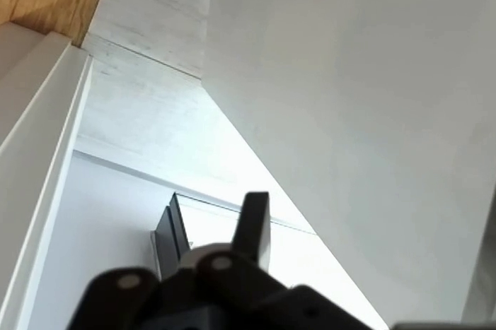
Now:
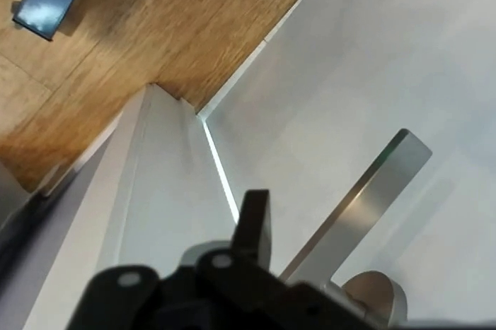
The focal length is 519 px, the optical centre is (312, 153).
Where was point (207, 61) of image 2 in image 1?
out of view
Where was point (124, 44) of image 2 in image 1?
out of view
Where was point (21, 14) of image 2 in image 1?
out of view
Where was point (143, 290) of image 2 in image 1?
on the gripper
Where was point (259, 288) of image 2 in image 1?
on the gripper
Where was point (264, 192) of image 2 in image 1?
on the gripper
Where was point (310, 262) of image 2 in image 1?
out of view
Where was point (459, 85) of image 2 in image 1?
out of view
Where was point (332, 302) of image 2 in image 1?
on the gripper
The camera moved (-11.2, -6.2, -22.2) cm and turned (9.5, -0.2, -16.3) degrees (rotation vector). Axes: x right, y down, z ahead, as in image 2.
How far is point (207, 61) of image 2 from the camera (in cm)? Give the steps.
In image 1: out of view, so can't triangulate
Estimated depth ≈ 122.4 cm
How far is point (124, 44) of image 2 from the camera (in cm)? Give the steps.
In image 1: out of view, so can't triangulate
Estimated depth ≈ 117.2 cm
